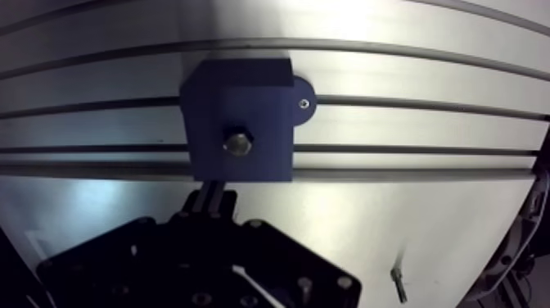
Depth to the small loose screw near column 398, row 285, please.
0.368 meters
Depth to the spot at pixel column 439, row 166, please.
0.306 meters
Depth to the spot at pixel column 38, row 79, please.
0.253 meters
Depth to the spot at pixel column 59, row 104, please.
0.271 meters
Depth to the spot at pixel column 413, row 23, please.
0.226 meters
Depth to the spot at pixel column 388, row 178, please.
0.306 meters
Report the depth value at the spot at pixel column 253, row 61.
0.240 meters
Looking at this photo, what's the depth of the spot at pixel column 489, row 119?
0.271 meters
